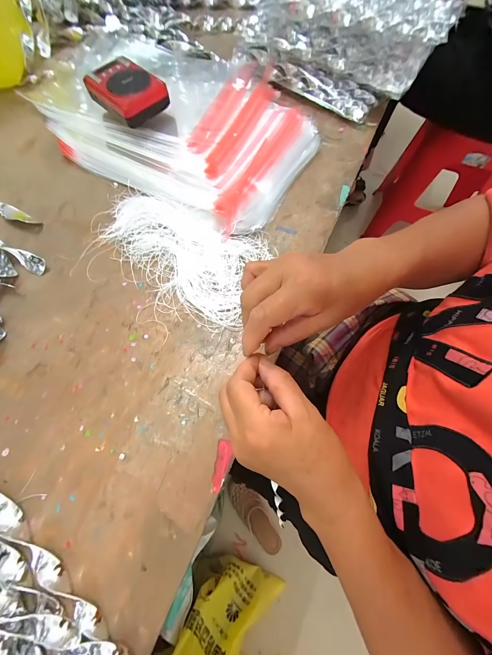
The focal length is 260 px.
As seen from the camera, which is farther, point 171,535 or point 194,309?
point 194,309

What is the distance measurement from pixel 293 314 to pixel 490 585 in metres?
0.198

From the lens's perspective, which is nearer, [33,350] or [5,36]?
[33,350]

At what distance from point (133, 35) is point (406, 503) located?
2.978ft

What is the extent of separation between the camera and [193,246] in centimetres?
35.5

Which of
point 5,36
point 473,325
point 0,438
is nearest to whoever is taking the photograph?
point 473,325

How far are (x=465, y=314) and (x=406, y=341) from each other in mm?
68

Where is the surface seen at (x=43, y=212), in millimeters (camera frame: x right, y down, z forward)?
(-318, -181, 412)

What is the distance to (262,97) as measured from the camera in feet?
1.533

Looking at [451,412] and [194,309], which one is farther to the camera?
[194,309]

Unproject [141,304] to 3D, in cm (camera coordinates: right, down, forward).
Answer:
(-13.7, -3.1, 34.3)

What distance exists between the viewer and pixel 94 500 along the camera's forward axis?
265 millimetres

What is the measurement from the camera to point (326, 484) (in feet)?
0.568

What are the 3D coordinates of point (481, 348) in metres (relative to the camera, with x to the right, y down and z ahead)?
(0.193, 0.017, 0.215)

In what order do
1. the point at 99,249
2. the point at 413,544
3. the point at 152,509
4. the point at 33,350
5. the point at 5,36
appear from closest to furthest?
the point at 413,544, the point at 152,509, the point at 33,350, the point at 99,249, the point at 5,36

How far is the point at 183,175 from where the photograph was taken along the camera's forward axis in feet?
1.338

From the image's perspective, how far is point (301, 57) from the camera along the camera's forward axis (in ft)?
1.481

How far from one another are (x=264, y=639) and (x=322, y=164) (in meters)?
1.198

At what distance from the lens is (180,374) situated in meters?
0.306

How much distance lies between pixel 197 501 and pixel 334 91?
0.635 meters

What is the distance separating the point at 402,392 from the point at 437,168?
3.558 ft

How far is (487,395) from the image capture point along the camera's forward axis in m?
0.190

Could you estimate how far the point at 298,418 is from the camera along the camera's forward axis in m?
0.186
